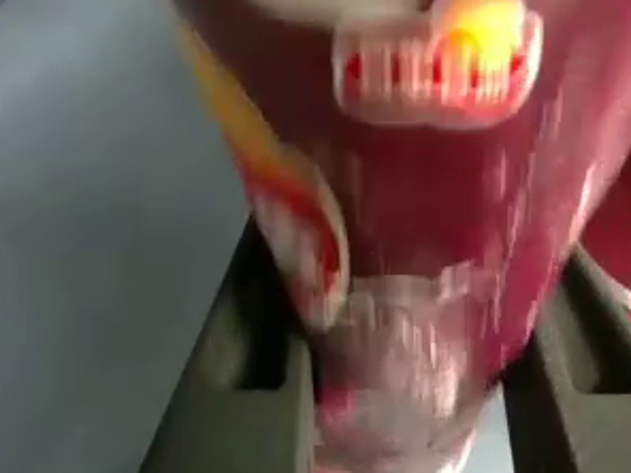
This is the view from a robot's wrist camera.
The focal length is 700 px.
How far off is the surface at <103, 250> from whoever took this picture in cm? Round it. Roughly 24 cm
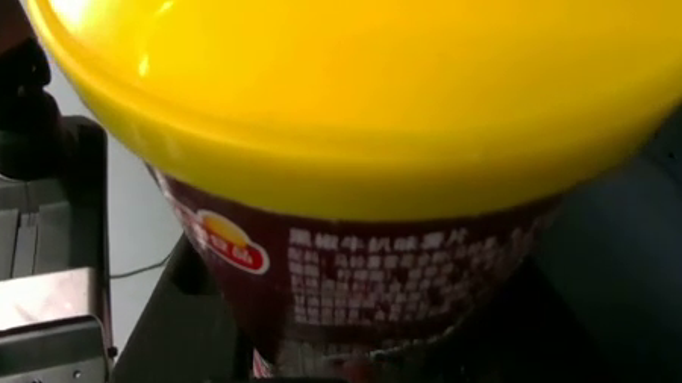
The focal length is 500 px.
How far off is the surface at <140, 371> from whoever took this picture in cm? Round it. Roughly 7 cm
